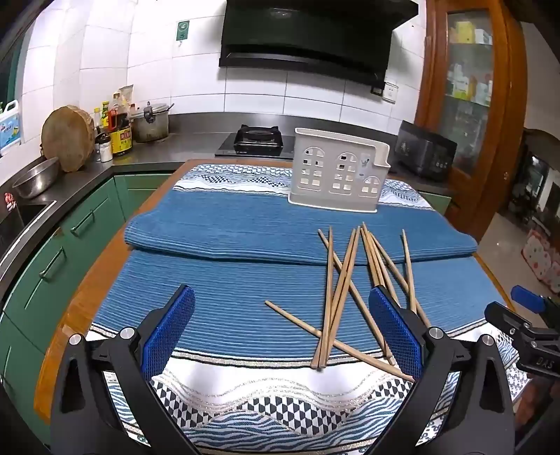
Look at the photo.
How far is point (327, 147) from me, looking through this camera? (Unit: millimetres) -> ~354 millimetres
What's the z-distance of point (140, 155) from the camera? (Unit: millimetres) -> ~733 millimetres
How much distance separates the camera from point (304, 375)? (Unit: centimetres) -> ~17.2 centimetres
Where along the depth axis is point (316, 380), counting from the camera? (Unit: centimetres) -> ~16.7 centimetres
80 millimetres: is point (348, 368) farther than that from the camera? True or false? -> true
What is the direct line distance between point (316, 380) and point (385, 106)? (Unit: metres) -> ~1.376 metres
